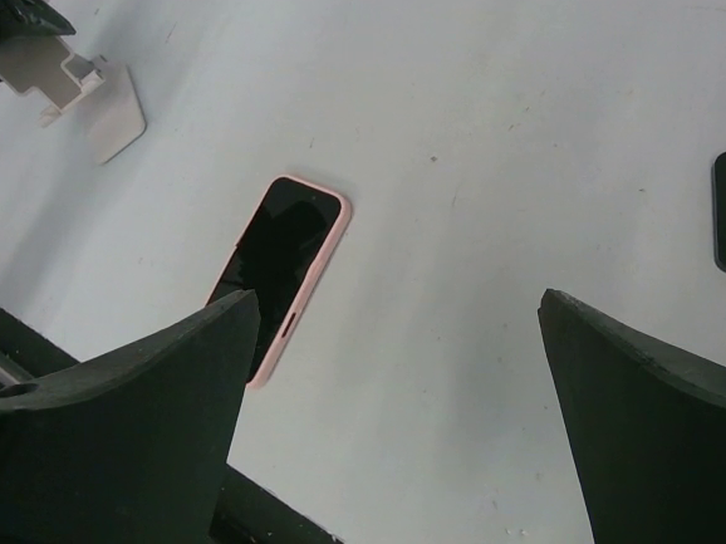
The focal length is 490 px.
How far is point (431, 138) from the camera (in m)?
0.355
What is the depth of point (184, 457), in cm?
10.1
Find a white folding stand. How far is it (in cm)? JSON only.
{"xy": [32, 63], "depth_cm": 42.2}
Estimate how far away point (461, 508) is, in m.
0.274
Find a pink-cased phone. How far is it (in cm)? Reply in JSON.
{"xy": [313, 274], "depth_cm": 34.2}
